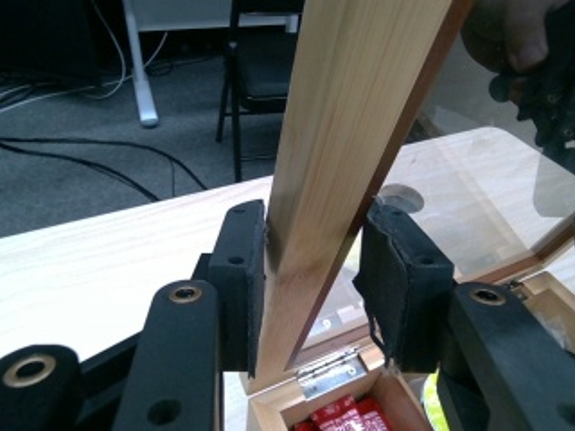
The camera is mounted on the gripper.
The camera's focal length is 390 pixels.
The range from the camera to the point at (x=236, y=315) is 8 cm.
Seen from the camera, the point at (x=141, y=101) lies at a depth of 169 cm.
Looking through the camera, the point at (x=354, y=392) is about 22 cm away.
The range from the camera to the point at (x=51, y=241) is 35 cm.
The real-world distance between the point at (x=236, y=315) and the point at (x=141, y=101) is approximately 180 cm.
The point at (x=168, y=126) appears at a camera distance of 163 cm.
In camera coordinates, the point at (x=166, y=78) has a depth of 194 cm.
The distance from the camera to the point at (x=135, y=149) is 150 cm.
